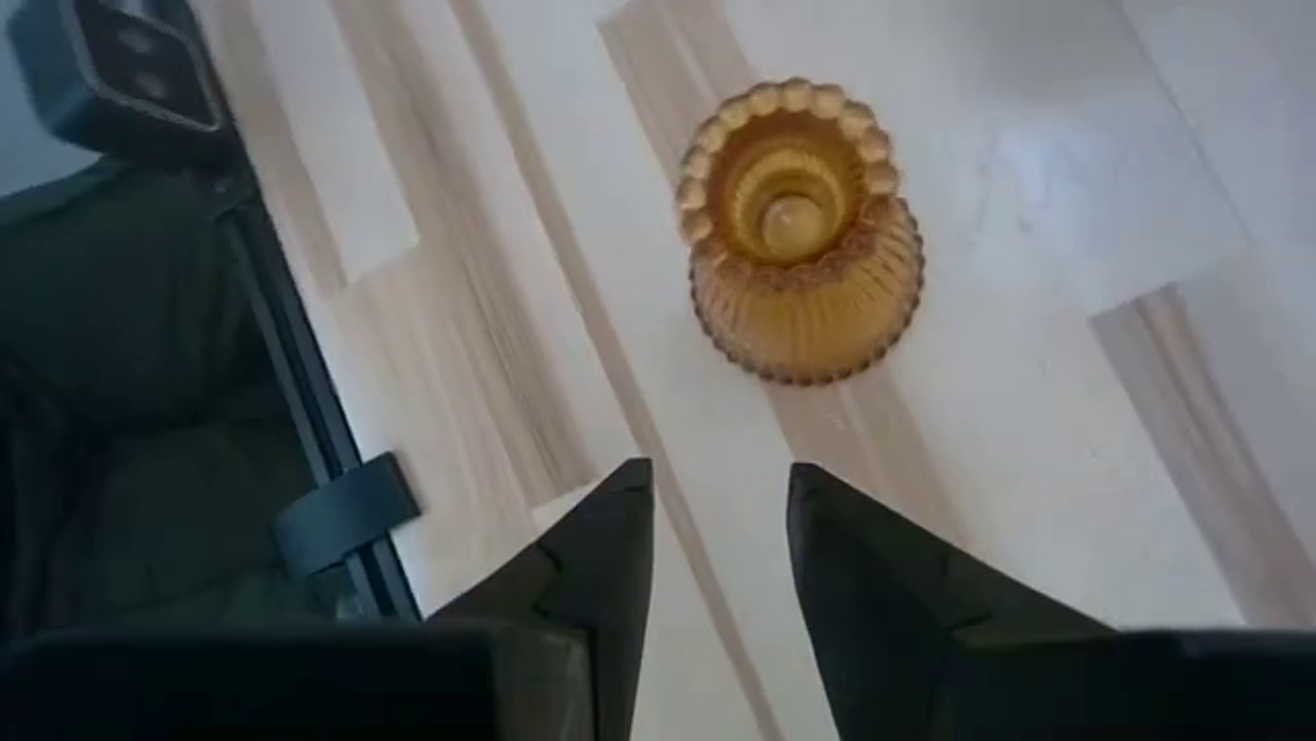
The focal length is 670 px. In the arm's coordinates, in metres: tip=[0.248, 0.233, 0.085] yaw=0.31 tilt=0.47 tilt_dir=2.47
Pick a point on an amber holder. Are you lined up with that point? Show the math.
Amber holder: at (796, 223)
Where the gripper would land: (781, 447)
Offset right in the picture ≈ 0.010 m
Offset up in the picture ≈ 0.047 m
Picture right, in the arm's axes = (cos(yaw), sin(yaw)) = (cos(0.31), sin(0.31)) = (0.952, 0.305)
Picture up, in the arm's axes = (-sin(yaw), cos(yaw)) = (-0.305, 0.952)
Move = offset right · picture right + offset up · picture up = 0.010 · (0.952, 0.305) + 0.047 · (-0.305, 0.952) = (-0.005, 0.048) m
Goal = tip + move = (0.248, 0.233) + (-0.005, 0.048) = (0.243, 0.281) m
Length of the move = √((-0.005)² + 0.048²) = 0.048 m
Lined up (within 0.02 m)? 0.048 ≥ 0.02, so no
